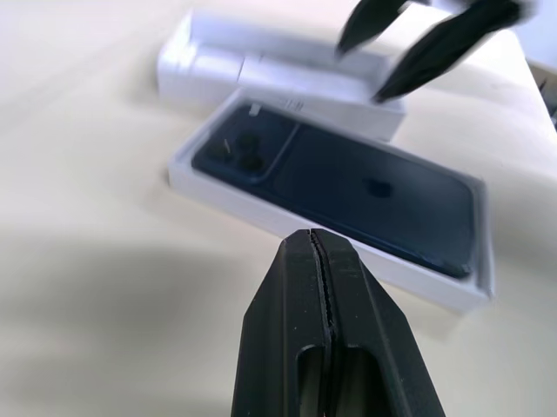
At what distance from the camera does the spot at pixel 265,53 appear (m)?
It's 0.280 m away.
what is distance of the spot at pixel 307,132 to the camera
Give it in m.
Around 0.201 m.
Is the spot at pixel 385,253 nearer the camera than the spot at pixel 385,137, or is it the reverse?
The spot at pixel 385,253 is nearer.
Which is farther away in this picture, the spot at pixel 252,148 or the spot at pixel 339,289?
The spot at pixel 252,148 is farther.
